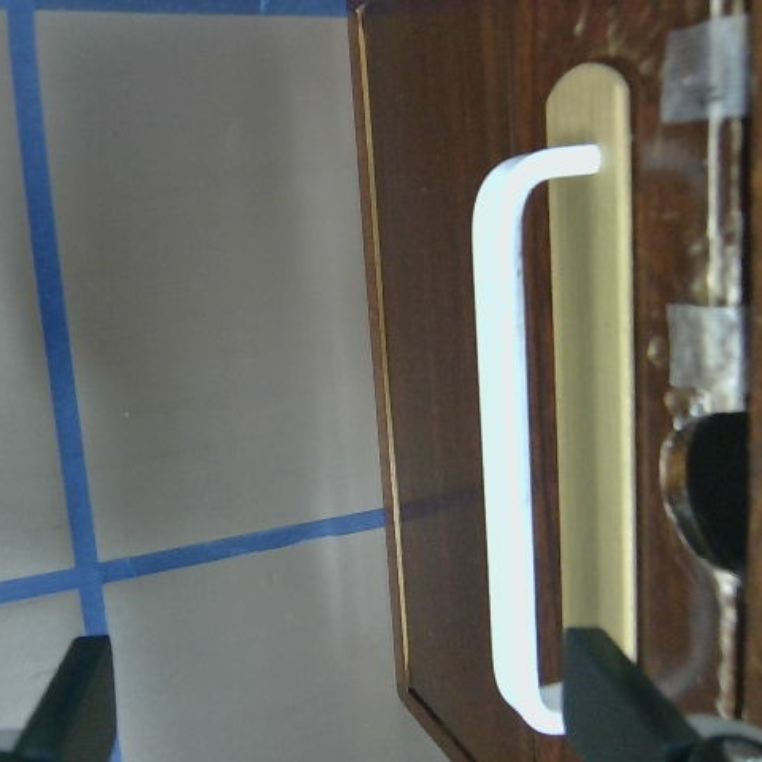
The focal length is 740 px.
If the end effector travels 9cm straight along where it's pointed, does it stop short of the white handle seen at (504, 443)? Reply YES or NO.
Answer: NO
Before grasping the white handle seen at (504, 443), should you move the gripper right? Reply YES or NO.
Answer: YES
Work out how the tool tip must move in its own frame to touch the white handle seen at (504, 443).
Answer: right: 4.9cm, up: 3.7cm and forward: 4.4cm
